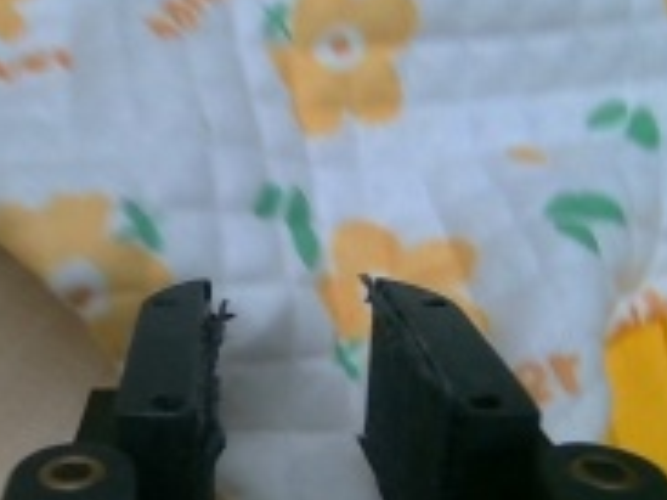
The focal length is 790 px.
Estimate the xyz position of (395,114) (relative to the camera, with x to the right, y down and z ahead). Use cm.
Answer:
(1.1, -2.6, 15.8)

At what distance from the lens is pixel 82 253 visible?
0.367 feet

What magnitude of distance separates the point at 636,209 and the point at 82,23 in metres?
0.108

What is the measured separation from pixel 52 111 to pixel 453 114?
77mm

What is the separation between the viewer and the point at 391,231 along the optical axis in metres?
0.137

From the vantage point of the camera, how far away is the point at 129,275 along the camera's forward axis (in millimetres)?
114

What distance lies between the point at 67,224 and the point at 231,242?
26 millimetres

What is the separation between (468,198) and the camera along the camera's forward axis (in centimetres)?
14.4

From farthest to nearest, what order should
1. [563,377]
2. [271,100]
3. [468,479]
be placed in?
1. [271,100]
2. [563,377]
3. [468,479]

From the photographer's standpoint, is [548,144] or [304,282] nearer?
[304,282]

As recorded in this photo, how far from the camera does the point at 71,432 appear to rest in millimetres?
125

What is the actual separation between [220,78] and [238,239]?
3.6cm

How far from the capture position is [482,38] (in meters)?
0.171

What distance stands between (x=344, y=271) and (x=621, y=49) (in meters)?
0.086

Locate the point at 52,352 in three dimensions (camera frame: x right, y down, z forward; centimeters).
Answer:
(-4.9, 1.8, 13.1)

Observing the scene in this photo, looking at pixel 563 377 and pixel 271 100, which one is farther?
pixel 271 100

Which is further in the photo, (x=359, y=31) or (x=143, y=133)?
(x=359, y=31)

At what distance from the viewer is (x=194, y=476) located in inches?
2.87

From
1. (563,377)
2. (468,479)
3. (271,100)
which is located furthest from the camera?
(271,100)

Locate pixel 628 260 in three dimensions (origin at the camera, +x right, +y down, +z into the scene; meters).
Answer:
(0.048, 0.002, 0.141)

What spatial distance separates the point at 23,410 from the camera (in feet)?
0.412

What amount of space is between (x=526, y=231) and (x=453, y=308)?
4.5 cm

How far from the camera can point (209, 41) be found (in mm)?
152
